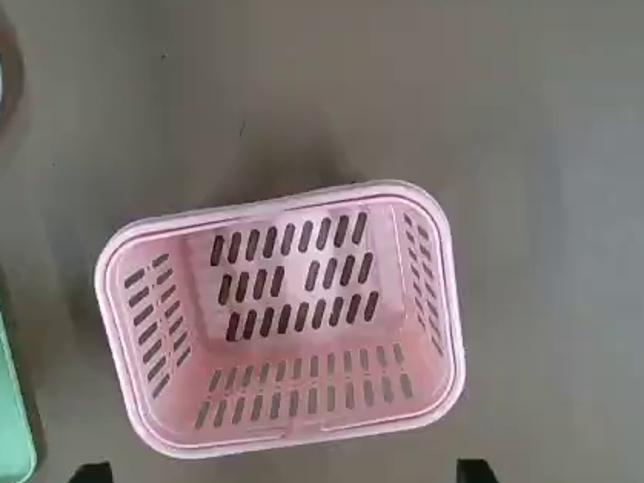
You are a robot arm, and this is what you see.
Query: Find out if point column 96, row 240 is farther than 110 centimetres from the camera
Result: Nope.
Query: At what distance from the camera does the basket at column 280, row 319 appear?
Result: 62.2 centimetres.
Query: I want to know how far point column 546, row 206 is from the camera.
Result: 58.7 centimetres.
